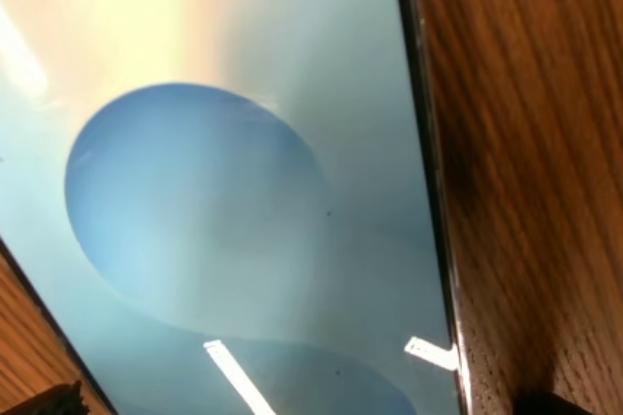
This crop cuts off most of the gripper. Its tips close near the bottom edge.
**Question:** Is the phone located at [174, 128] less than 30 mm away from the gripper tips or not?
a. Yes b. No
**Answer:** b

